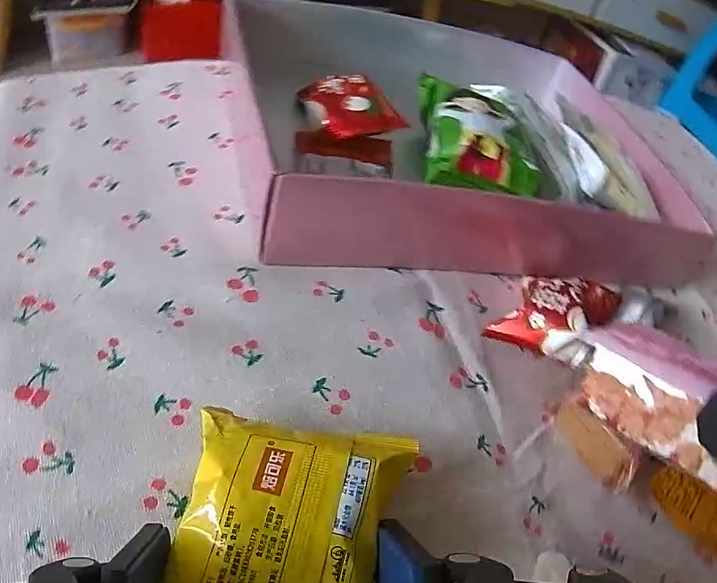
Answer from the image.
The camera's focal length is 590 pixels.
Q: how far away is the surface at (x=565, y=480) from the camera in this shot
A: Approximately 20.2 cm.
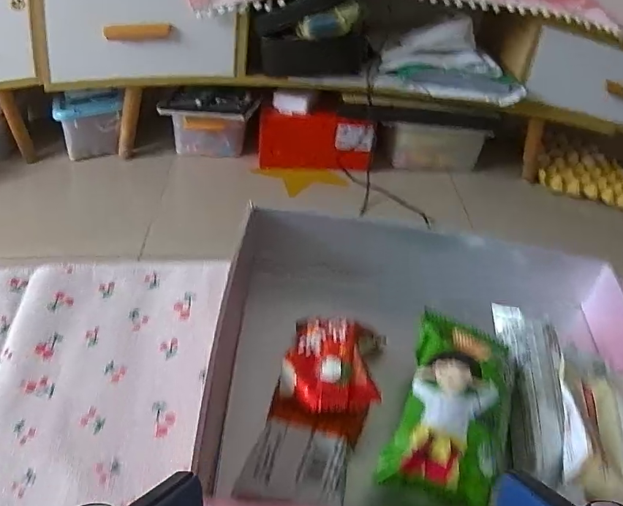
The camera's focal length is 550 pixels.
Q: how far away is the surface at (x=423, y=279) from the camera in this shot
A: Approximately 35.8 cm.
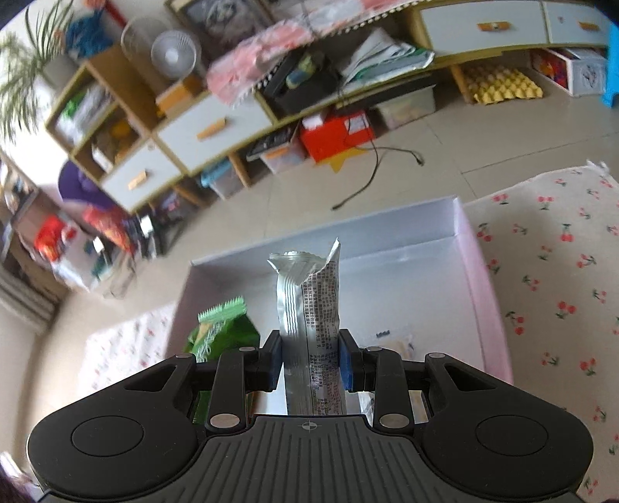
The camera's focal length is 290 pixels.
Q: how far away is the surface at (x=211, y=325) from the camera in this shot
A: Approximately 15.6 cm.
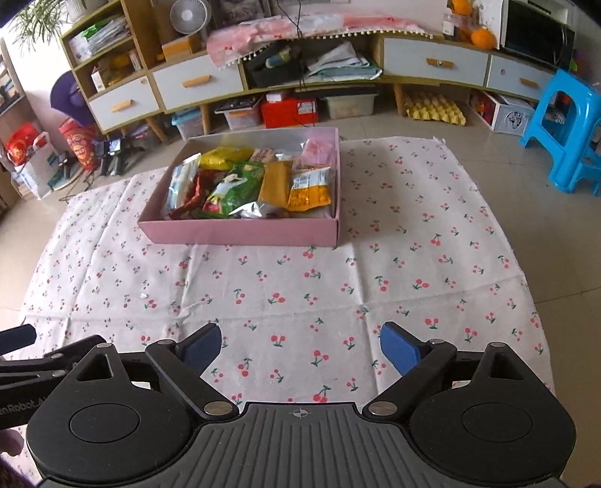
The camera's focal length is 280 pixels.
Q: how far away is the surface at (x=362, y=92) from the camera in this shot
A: Approximately 96.5 cm.
